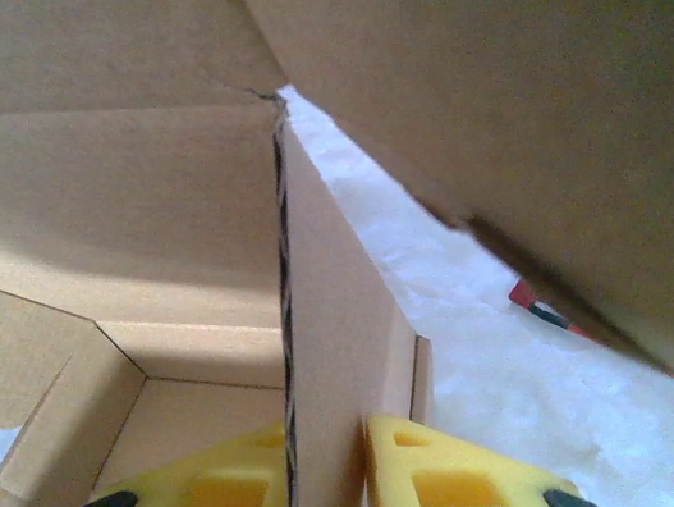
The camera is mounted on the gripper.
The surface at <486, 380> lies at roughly 22.5 centimetres from the camera.
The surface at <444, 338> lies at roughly 24.3 centimetres from the camera.
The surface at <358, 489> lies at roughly 9.0 centimetres from the camera.
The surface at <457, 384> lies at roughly 22.7 centimetres from the camera.
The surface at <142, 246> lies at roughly 12.1 centimetres from the camera.
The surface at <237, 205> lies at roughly 9.0 centimetres from the camera.
